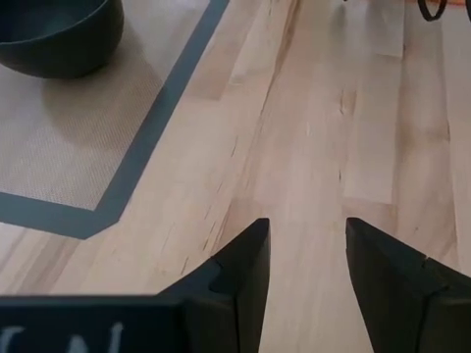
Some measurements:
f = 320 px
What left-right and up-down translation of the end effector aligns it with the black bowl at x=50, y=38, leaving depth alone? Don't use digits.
Two hundred thirteen millimetres left, seventy-eight millimetres up.
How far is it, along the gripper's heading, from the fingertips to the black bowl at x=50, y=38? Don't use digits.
Two hundred three millimetres.
